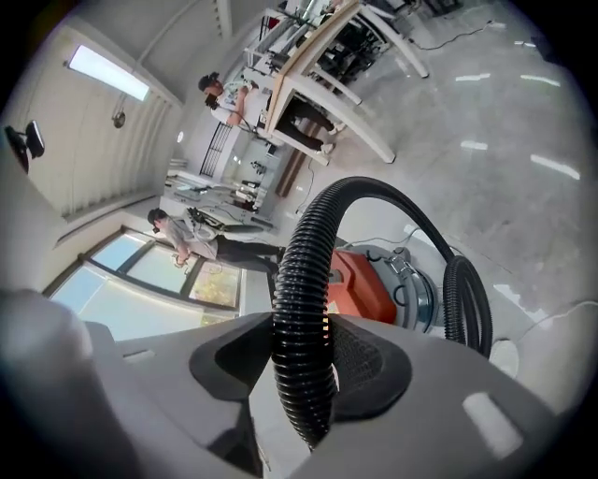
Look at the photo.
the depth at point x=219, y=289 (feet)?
About 5.4 feet

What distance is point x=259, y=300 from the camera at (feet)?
About 4.5 feet

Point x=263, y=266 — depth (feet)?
About 5.0 feet

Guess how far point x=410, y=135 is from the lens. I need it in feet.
About 1.9 feet

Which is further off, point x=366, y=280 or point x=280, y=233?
Point x=280, y=233

